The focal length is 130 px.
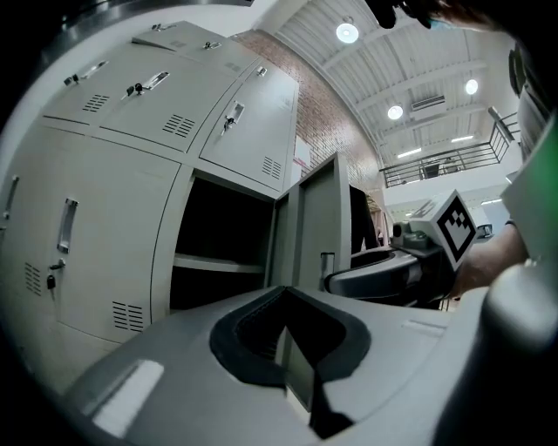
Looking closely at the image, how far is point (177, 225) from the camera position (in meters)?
0.231

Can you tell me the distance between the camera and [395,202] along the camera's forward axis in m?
3.289

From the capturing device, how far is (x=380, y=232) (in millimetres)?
1242

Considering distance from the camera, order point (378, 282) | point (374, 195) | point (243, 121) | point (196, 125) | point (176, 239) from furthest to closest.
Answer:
point (374, 195), point (243, 121), point (196, 125), point (176, 239), point (378, 282)

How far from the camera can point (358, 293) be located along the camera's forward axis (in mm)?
112

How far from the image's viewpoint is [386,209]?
360.9 centimetres

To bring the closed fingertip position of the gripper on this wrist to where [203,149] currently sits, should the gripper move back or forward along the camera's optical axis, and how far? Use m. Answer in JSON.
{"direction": "forward", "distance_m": 0.168}

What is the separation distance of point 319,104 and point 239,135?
2301 mm

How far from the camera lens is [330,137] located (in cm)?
167.4

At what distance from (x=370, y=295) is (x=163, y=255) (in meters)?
0.336

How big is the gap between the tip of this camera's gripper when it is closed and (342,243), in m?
0.090

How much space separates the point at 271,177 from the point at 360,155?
10.366 feet

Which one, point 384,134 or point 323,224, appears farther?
point 384,134

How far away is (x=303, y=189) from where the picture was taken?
0.258m

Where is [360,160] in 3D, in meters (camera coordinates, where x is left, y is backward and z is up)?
(-1.748, -2.453, 1.338)

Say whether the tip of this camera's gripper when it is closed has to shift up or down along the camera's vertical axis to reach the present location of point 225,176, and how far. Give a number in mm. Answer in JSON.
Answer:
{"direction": "up", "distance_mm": 169}

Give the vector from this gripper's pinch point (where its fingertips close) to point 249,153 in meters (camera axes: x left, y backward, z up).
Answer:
(0.098, -0.251, 0.257)

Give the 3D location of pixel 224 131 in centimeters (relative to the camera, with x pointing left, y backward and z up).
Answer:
(15.8, -31.5, 26.0)

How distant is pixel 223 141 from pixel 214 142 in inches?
1.10

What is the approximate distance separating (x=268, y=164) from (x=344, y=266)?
36.6cm

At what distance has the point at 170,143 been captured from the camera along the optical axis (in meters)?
0.227

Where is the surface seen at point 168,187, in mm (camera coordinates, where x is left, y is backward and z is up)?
(235, -225, 73)

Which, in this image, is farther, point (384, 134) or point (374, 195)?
point (384, 134)

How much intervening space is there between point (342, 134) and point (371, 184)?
1.468 metres

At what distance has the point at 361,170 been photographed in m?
2.350

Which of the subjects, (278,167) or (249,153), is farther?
(278,167)

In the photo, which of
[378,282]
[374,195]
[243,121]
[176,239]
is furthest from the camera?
[374,195]
